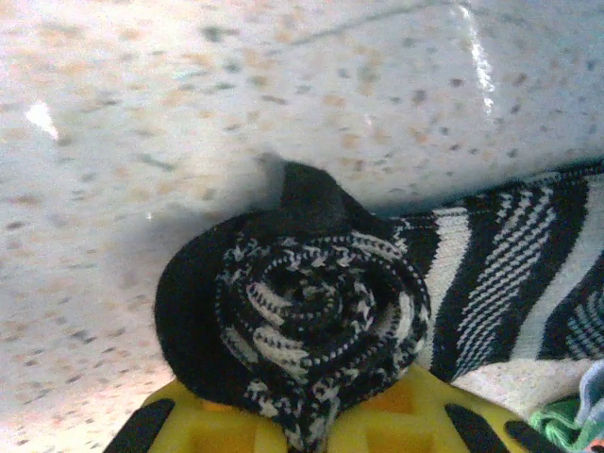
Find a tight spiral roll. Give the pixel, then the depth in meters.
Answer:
(311,310), 0.066 meters

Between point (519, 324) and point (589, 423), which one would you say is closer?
point (519, 324)

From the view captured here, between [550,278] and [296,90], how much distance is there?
3.92 inches

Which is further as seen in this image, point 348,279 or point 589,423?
point 589,423

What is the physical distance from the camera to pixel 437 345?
0.120 m

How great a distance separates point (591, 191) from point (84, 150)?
0.127m

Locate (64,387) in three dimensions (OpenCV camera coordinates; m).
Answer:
(-0.067, 0.045, 0.102)

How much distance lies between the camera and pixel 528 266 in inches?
4.32

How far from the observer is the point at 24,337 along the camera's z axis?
89 millimetres

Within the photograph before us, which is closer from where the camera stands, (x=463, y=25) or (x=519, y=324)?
(x=463, y=25)

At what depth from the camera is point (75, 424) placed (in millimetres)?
113

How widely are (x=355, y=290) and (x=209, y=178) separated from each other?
3.8 centimetres

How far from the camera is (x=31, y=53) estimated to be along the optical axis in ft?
0.188

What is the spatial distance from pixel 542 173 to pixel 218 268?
0.310 ft

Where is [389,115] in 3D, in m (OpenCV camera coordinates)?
(0.019, -0.024, 0.081)

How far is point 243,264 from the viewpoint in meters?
0.068

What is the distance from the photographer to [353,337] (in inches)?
2.53

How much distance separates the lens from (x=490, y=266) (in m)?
0.107
